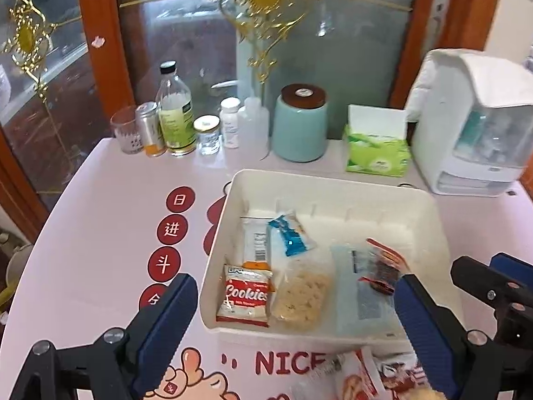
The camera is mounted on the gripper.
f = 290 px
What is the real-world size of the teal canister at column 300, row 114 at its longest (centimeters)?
15.3
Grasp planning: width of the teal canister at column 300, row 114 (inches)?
4.0
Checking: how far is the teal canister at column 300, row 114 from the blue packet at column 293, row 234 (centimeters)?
21.5
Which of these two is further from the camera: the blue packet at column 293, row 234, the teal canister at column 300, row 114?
teal canister
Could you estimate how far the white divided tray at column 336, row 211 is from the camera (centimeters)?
46.7
